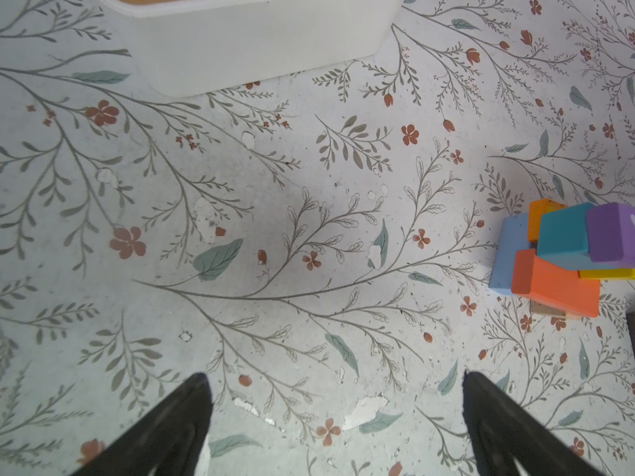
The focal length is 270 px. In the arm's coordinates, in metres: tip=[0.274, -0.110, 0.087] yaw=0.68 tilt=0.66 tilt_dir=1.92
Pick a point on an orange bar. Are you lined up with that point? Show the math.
Orange bar: pixel (553, 286)
Spot straight below the gripper: (305, 338)
Gap right in the image ≈ 0.159 m
Gap up in the image ≈ 0.032 m
Image right, in the arm's axes = (cos(yaw), sin(yaw)) = (cos(0.68), sin(0.68)) = (0.778, 0.629)
Image up, in the arm's axes = (-sin(yaw), cos(yaw)) = (-0.629, 0.778)
Move = gap right × image right + gap up × image up = 0.159 × (0.778, 0.629) + 0.032 × (-0.629, 0.778) = (0.104, 0.125) m
New position = tip + move = (0.274, -0.110) + (0.104, 0.125) = (0.378, 0.015) m
Distance to move = √(0.104² + 0.125²) = 0.163 m
Lined up (within 0.02 m)? 0.163 ≥ 0.02, so no
